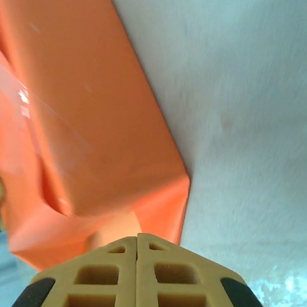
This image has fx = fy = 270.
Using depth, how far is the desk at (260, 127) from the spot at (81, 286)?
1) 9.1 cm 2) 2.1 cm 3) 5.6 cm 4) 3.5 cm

1) 9.1 cm

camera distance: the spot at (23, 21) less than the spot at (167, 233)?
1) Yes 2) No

1) Yes

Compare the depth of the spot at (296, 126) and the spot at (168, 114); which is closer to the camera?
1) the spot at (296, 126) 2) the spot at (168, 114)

1) the spot at (296, 126)

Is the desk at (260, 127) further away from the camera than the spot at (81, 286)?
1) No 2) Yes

2) Yes

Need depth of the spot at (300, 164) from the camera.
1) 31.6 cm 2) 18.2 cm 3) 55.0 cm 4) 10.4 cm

4) 10.4 cm

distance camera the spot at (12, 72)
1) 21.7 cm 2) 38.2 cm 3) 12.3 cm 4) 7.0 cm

3) 12.3 cm

